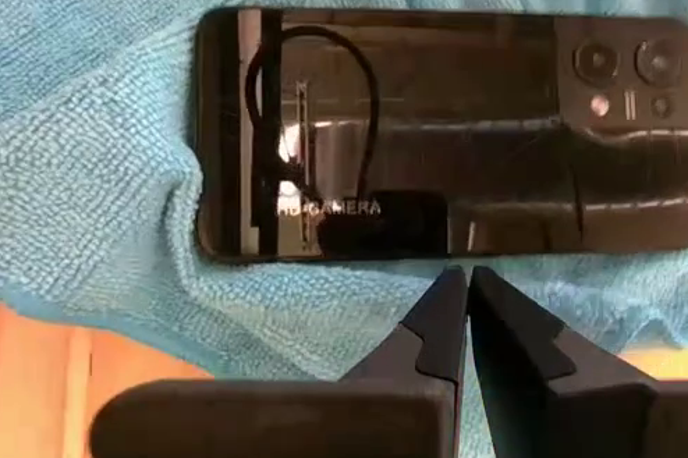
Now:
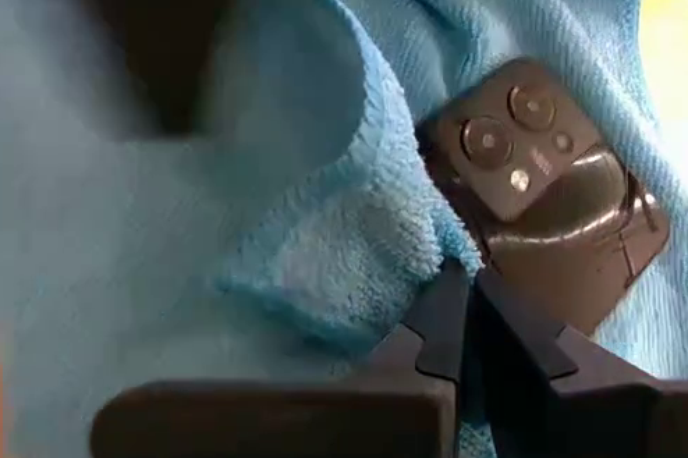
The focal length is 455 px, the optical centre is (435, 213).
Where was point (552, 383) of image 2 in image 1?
on the gripper
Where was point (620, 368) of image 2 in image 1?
on the gripper
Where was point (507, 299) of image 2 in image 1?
on the gripper
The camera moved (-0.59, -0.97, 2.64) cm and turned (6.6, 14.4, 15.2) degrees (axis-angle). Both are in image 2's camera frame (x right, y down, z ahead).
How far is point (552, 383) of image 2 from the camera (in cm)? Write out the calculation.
Match in image 1: it moves with the camera, so can't triangulate
Depth by eye ~ 5.8 cm
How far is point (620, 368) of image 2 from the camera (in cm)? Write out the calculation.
Match in image 1: it moves with the camera, so can't triangulate
Depth by eye ~ 6.1 cm
